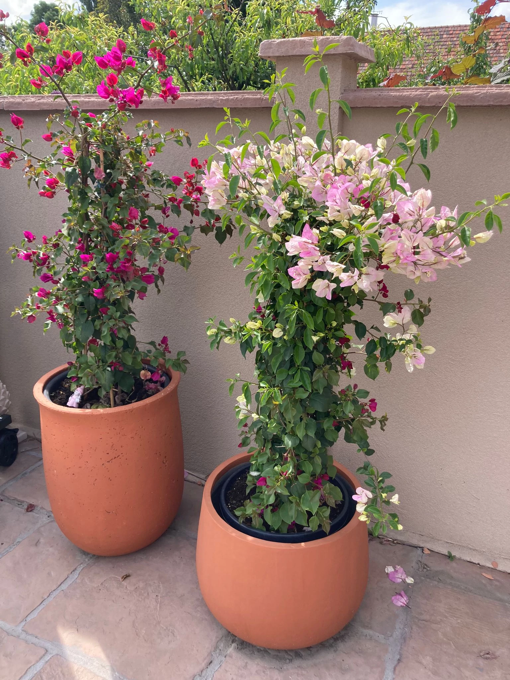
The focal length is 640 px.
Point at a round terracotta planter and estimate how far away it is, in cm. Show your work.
Pixel: (279, 577)
Opposite edges: (196, 555), (361, 599)
Apparent span = sqrt((361 - 196)^2 + (599 - 555)^2) = 171 px
True span: about 43.9 cm
Distance = focal length * true span / apparent span = 640 * 43.9 / 171 = 164.3 cm
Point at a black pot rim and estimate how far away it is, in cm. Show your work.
Pixel: (277, 535)
Opposite edges: (213, 505), (351, 517)
Apparent span = sqrt((351 - 213)^2 + (517 - 505)^2) = 139 px
True span: about 37.5 cm
Distance = focal length * true span / apparent span = 640 * 37.5 / 139 = 172.7 cm
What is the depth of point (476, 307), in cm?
184.3
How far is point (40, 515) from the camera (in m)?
2.264
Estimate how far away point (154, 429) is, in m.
1.946
